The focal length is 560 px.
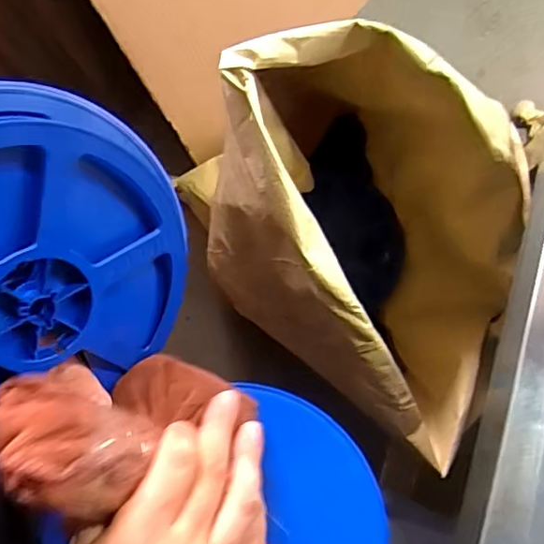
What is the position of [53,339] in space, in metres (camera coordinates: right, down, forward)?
(-0.117, 0.036, 0.299)

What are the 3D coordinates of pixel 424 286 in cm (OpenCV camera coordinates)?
(17.3, 1.7, 64.0)

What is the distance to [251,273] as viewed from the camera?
0.566 meters

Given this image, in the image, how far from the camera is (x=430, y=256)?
0.636 m

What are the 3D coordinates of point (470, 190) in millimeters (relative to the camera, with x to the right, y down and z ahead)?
(173, -71, 497)

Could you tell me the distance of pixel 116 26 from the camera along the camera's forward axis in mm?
673

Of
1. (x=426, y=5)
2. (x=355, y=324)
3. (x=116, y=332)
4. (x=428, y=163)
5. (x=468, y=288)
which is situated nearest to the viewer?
(x=116, y=332)

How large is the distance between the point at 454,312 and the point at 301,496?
0.345 metres

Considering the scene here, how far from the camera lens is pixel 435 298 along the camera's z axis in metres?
0.629

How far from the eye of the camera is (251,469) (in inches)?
11.74

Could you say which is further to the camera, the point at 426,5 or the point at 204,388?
the point at 426,5

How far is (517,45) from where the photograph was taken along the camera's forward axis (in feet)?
3.004

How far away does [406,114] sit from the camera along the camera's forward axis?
514mm

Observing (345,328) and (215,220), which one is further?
(215,220)

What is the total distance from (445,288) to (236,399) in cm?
37.1

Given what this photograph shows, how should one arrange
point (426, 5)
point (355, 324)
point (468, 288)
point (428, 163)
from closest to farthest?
1. point (355, 324)
2. point (428, 163)
3. point (468, 288)
4. point (426, 5)

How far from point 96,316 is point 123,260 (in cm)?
3.3

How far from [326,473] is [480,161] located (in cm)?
27.9

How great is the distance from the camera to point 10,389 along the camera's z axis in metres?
0.251

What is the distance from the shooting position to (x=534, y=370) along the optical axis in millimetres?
348

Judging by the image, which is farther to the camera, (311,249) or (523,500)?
(311,249)

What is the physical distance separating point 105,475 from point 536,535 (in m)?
0.244

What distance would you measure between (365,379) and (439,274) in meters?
0.195
